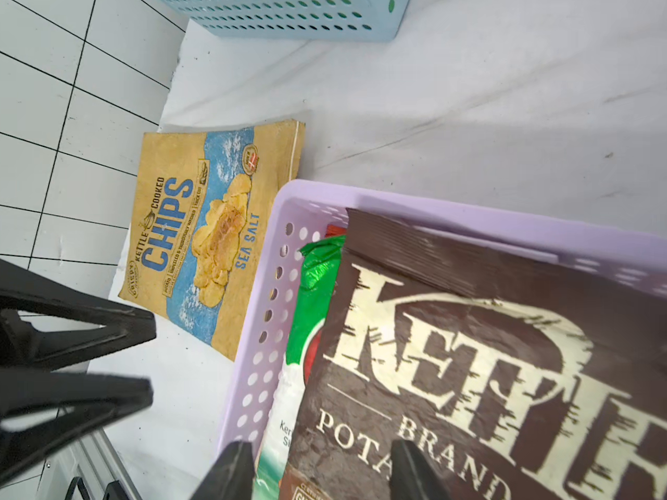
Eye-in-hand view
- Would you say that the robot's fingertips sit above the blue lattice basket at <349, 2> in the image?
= no
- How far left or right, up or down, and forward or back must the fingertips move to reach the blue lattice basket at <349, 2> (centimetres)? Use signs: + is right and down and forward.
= 1.9, -13.1, 24.9
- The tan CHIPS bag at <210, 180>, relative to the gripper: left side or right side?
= left
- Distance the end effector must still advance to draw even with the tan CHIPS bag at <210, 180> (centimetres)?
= 32.2
